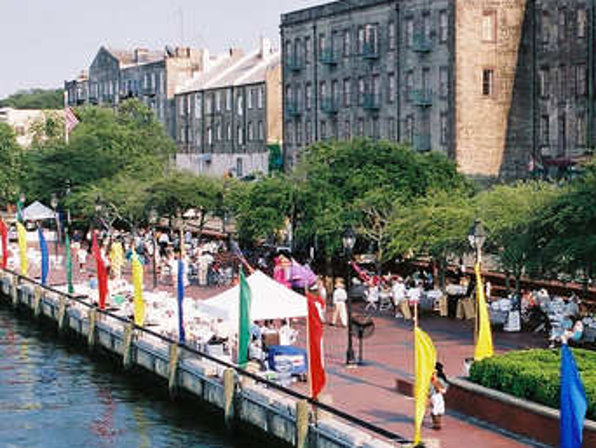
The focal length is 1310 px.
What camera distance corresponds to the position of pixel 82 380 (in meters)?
43.7

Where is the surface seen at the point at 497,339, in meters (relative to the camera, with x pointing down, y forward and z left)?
(3.60, 40.78, -6.24)

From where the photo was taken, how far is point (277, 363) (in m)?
33.4

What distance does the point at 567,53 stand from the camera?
2864 inches

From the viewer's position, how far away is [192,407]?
37.9 metres

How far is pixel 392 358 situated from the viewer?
3722 cm

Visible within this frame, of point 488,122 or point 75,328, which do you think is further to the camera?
point 488,122

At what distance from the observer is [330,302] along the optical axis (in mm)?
50303

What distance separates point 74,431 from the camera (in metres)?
35.3

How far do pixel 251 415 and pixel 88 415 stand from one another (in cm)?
691

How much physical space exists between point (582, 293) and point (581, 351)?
15.2 meters

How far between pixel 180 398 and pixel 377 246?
19131mm

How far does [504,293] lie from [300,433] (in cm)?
2191

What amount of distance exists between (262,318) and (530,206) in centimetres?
975

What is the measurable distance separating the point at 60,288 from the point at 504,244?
25.9m

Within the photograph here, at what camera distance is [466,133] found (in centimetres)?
7679

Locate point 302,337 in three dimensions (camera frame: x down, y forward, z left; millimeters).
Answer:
(3569, 41409, -142)

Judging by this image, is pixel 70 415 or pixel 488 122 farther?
pixel 488 122

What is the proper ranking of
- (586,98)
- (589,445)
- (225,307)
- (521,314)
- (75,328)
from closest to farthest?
(589,445) < (225,307) < (521,314) < (75,328) < (586,98)

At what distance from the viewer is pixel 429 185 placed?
54412 mm

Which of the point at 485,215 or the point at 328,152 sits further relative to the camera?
the point at 328,152

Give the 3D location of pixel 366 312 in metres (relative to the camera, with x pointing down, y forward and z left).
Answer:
(3.33, 49.05, -2.58)

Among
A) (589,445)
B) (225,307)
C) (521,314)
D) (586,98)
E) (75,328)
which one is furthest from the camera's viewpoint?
(586,98)
